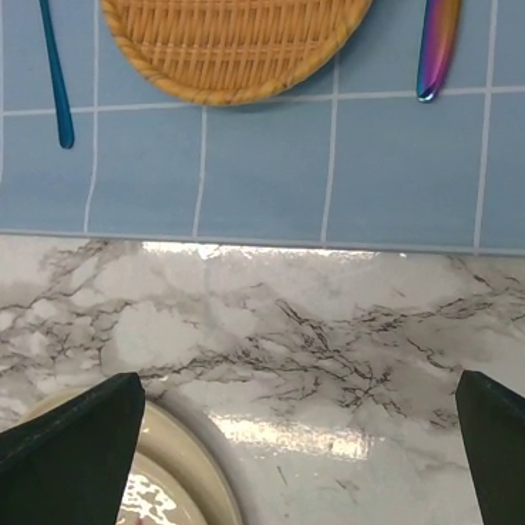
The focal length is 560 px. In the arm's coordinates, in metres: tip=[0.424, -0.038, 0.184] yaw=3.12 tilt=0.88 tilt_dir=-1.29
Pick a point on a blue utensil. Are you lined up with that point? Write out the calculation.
Blue utensil: at (61, 101)
Going straight down, the gripper lands at: (410, 333)
Error right in the picture: about -0.231 m
Error up in the picture: about 0.151 m
Picture right, in the arm's axes = (cos(yaw), sin(yaw)) = (cos(3.12), sin(3.12)) = (-1.000, 0.022)
Picture up, in the arm's axes = (-sin(yaw), cos(yaw)) = (-0.022, -1.000)
Move = error right * picture right + error up * picture up = -0.231 * (-1.000, 0.022) + 0.151 * (-0.022, -1.000) = (0.228, -0.156) m
Target = tip + move = (0.424, -0.038) + (0.228, -0.156) = (0.652, -0.194) m
Length of the move = sqrt(0.228^2 + (-0.156)^2) = 0.276 m
Lined up (within 0.02 m)? 0.276 >= 0.02, so no
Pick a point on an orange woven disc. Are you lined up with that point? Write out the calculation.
Orange woven disc: at (216, 34)
Going straight down, the gripper lands at: (410, 333)
Error right in the picture: about -0.107 m
Error up in the picture: about 0.170 m
Picture right, in the arm's axes = (cos(yaw), sin(yaw)) = (cos(3.12), sin(3.12)) = (-1.000, 0.022)
Picture up, in the arm's axes = (-sin(yaw), cos(yaw)) = (-0.022, -1.000)
Move = error right * picture right + error up * picture up = -0.107 * (-1.000, 0.022) + 0.170 * (-0.022, -1.000) = (0.103, -0.172) m
Target = tip + move = (0.424, -0.038) + (0.103, -0.172) = (0.527, -0.210) m
Length of the move = sqrt(0.103^2 + (-0.172)^2) = 0.200 m
Lined up (within 0.02 m)? 0.200 >= 0.02, so no
